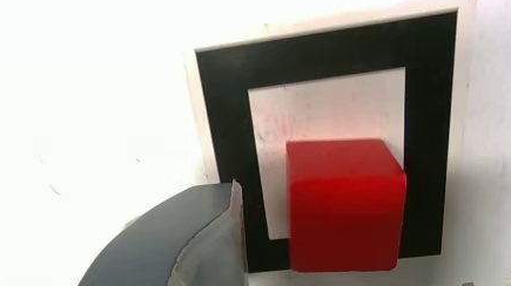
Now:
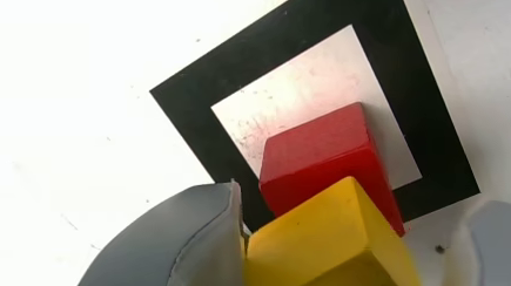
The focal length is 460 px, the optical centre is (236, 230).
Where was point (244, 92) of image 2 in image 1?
[286, 89]
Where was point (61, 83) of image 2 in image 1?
[103, 3]
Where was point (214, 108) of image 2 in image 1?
[250, 93]
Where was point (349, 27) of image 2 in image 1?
[402, 69]
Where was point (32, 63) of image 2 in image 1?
out of view
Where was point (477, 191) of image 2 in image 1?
[438, 252]
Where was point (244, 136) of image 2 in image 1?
[267, 131]
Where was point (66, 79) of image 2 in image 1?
[111, 1]
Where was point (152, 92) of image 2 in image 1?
[197, 53]
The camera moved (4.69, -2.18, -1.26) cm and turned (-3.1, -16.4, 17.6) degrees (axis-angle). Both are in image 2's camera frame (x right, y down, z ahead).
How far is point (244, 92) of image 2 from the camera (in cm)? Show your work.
In image 1: (286, 89)
Lens distortion: small
Corrected for the turn = (286, 89) rotated by (3.1, 16.4, -17.6) degrees = (373, 21)
Parallax in x = 373 - 244 = 129 px
Pixels from centre = 373 - 236 = 137 px
Depth = (focal length × move right - pixels from centre × move ahead) / parallax = (460 × 4.69 - 137 × (-1.26)) / 129 = (2157.4 - (-172.62)) / 129 = 2330.02 / 129 = 18.1 cm
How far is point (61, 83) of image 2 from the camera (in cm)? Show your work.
In image 1: (103, 3)
Lens distortion: small
Corrected for the turn = (103, 3) rotated by (3.1, 16.4, -17.6) degrees = (172, 16)
Parallax in x = 172 - 61 = 111 px
Pixels from centre = 172 - 236 = -64 px
Depth = (focal length × move right - pixels from centre × move ahead) / parallax = (460 × 4.69 - (-64) × (-1.26)) / 111 = (2157.4 - 80.64) / 111 = 2076.76 / 111 = 18.7 cm
